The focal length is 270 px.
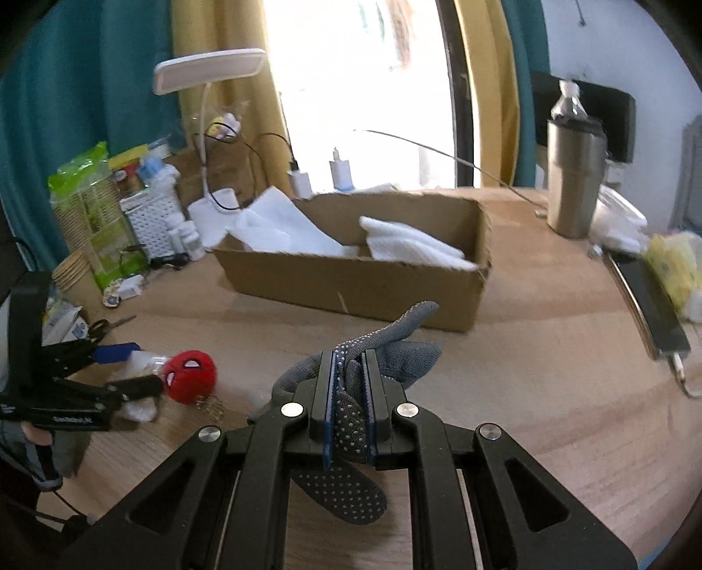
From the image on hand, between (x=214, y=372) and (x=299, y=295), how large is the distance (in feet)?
0.35

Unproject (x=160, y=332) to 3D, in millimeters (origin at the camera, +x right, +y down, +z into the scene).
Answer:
(-223, 55, 267)

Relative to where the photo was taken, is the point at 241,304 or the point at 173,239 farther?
the point at 173,239

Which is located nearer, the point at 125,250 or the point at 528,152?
the point at 125,250

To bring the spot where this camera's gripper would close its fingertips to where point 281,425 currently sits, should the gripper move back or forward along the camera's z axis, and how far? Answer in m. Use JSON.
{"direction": "back", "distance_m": 0.060}

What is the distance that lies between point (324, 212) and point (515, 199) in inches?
13.42

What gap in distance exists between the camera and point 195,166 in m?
0.42

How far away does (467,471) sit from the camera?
0.06 meters

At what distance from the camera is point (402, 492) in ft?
0.40

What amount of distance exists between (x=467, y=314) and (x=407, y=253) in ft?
0.24

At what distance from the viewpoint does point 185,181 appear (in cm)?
42.9

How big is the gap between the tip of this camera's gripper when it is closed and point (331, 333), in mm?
104

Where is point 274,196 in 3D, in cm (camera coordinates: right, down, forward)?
(-8.8, -11.1, 30.9)

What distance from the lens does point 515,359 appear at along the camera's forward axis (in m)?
0.17

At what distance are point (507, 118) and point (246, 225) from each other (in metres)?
1.00

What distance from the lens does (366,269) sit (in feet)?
0.63

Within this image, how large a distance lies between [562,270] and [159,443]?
17.08 inches

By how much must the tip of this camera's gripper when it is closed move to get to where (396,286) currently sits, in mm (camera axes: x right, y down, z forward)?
(35, -37, 64)

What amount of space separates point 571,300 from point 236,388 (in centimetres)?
32.3

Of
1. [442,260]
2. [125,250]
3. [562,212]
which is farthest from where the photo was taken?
[125,250]

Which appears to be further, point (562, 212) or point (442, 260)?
point (562, 212)

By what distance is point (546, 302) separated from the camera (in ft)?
0.68

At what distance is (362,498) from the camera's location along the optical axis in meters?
0.09

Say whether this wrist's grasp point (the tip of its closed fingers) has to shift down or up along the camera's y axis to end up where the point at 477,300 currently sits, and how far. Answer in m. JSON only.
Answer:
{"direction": "up", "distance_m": 0.027}

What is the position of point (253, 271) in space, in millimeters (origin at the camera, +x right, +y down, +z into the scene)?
(-91, -15, 253)

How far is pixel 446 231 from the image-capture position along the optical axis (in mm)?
274

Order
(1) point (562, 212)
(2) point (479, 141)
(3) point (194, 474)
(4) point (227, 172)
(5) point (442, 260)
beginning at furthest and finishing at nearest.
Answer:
(2) point (479, 141) > (4) point (227, 172) > (1) point (562, 212) > (5) point (442, 260) > (3) point (194, 474)
